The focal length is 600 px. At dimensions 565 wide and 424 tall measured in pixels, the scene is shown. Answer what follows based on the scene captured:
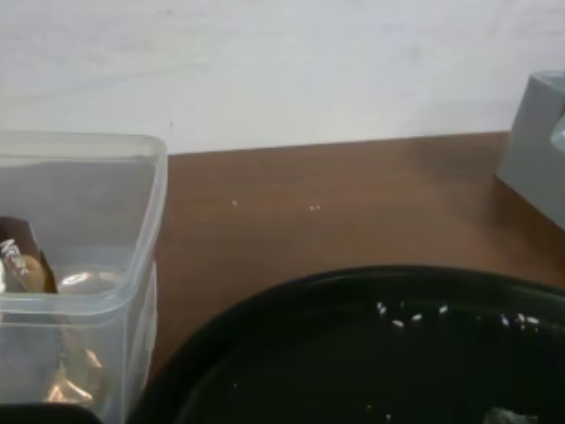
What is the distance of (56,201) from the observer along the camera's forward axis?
40.0 centimetres

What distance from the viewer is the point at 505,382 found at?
36.4cm

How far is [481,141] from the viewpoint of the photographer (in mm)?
732

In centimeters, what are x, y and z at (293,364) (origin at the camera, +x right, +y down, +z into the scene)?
(0.6, 9.1, 35.9)

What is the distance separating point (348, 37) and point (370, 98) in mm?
75

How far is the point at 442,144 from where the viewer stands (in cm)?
71.1

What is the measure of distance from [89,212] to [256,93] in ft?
0.924

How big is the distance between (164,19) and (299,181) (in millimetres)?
202

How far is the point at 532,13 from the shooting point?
0.708m

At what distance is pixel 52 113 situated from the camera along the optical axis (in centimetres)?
56.7

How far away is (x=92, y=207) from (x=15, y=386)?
0.169 m

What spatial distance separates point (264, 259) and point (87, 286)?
0.138 m

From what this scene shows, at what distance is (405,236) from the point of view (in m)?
0.516

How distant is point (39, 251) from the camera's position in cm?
37.2

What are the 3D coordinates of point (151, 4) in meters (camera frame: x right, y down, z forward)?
(-0.123, -0.195, 0.556)

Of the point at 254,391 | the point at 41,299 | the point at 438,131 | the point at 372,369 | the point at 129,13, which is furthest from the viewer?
the point at 438,131

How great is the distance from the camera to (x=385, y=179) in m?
0.616

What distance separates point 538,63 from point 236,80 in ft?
1.180

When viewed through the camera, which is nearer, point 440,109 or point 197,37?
point 197,37

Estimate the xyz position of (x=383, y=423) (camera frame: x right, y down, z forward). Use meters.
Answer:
(0.053, 0.113, 0.326)

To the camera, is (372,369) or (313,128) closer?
(372,369)

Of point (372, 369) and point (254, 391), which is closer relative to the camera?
point (254, 391)

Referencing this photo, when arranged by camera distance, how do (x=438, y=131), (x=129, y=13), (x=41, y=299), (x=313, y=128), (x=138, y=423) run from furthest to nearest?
(x=438, y=131)
(x=313, y=128)
(x=129, y=13)
(x=138, y=423)
(x=41, y=299)
